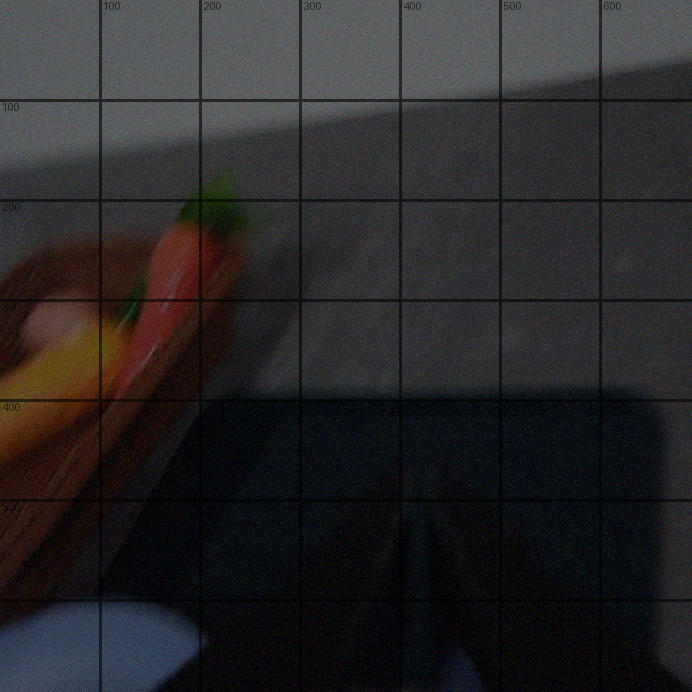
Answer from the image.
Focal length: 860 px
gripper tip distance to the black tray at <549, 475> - 11.7 inches
